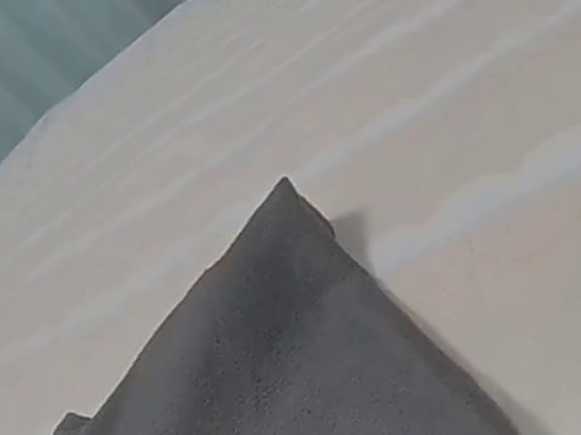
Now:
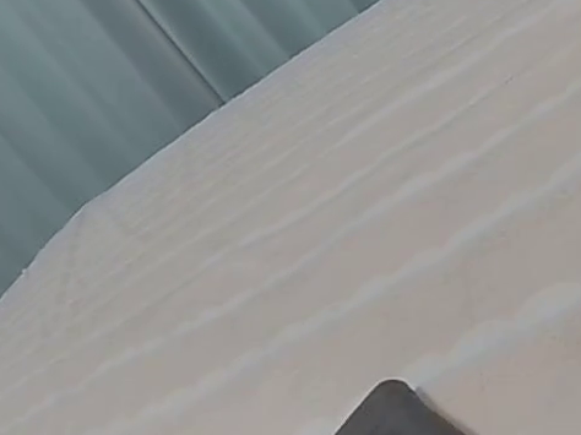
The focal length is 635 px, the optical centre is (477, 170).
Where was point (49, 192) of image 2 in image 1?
[18, 102]
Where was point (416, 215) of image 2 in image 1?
[389, 66]
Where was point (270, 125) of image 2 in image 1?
[235, 6]
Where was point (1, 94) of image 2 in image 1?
out of view
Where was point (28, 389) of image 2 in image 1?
out of view
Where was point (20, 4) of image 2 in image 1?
out of view
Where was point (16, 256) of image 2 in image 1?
out of view
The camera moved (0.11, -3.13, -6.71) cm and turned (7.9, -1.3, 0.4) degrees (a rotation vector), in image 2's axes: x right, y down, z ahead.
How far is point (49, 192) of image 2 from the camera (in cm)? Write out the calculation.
Match in image 1: (18, 102)
Lens distortion: too large to triangulate
Depth by eye ≈ 170.7 cm
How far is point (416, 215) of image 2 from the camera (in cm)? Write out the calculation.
Match in image 1: (389, 66)
Lens distortion: small
Without the rotation = (389, 66) rotated by (-7.9, 1.3, -0.4) degrees = (404, 155)
Shift in y = 155 − 215 = -60 px
Pixels from centre = 155 − 170 = -15 px
Depth = (focal length × move down − pixels from centre × move ahead) ÷ shift = (635 × (-3.13) − (-15) × (-6.71)) ÷ (-60) = (-1987.55 − 100.65) ÷ (-60) = -2088.2 ÷ (-60) = 34.8 cm
